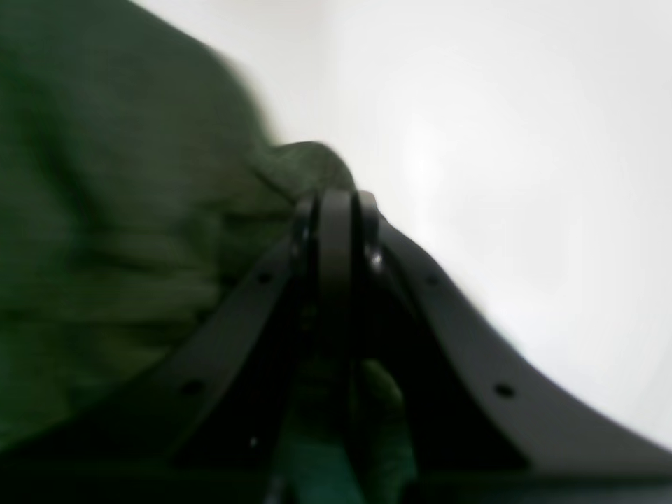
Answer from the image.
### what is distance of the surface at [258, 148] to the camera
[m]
0.129

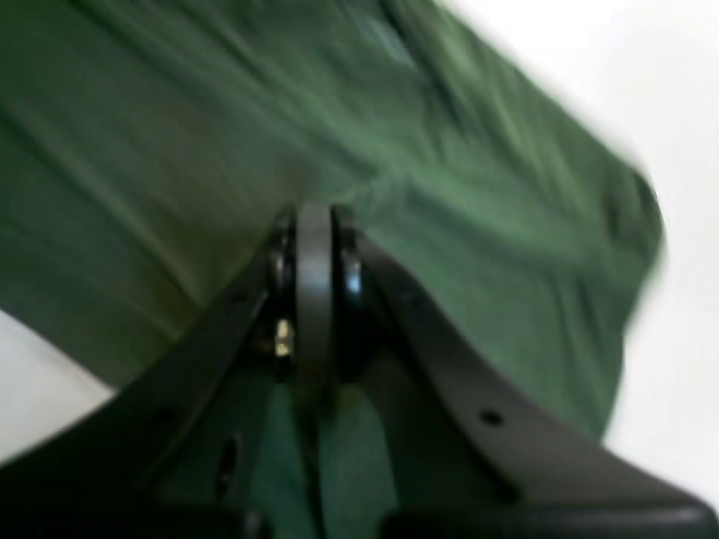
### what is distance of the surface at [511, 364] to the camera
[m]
0.315

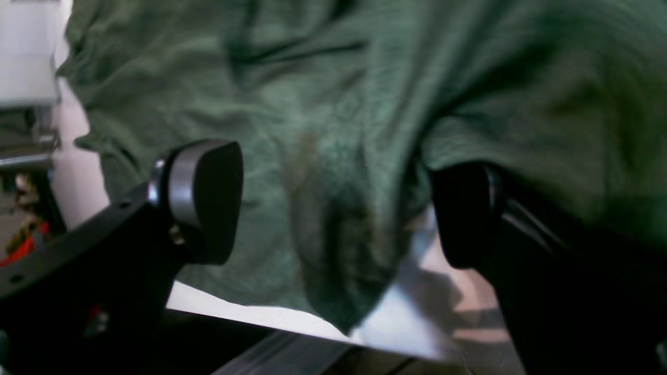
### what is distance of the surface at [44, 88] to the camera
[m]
0.520

